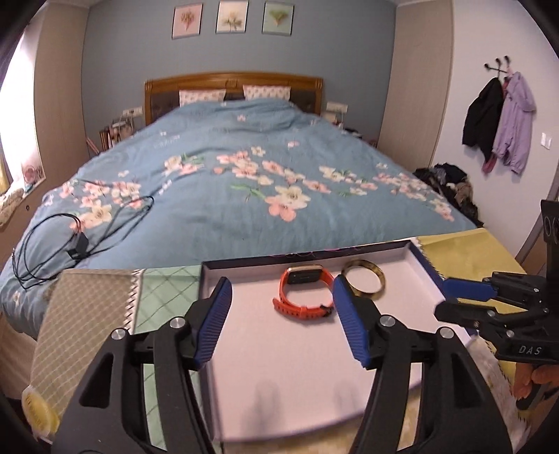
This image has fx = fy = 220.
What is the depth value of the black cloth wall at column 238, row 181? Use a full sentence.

I don't see a black cloth wall.

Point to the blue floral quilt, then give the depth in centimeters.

column 244, row 182, 53.2 cm

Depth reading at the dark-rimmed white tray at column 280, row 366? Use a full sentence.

From where the picture was taken, the dark-rimmed white tray at column 280, row 366 is about 16.5 cm away.

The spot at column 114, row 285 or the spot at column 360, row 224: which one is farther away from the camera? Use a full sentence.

Checking the spot at column 114, row 285 against the spot at column 360, row 224, the farther from the camera turns out to be the spot at column 360, row 224.

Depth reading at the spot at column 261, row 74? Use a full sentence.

From the lens, the spot at column 261, row 74 is about 169.4 cm away.

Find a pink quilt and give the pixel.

I can't answer that: there isn't a pink quilt in the photo.

